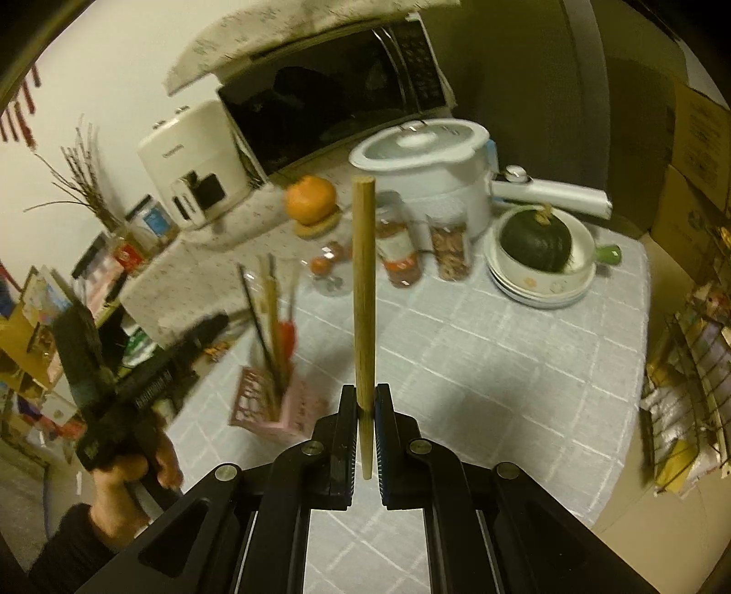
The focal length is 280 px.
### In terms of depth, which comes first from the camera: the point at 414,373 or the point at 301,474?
In the depth comparison of the point at 414,373 and the point at 301,474, the closer one is the point at 301,474.

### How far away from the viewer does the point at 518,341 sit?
The scene depth at the point at 518,341 is 32.6 cm.

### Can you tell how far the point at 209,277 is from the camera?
The picture puts the point at 209,277 at a depth of 65.5 cm.

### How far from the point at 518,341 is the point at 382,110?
distance from the point at 382,110 to the point at 518,341 is roughly 51.8 cm

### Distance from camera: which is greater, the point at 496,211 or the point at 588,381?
Of the point at 496,211 and the point at 588,381, the camera is farther from the point at 496,211.

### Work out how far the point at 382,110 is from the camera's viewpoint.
The depth of the point at 382,110 is 47.1 cm.

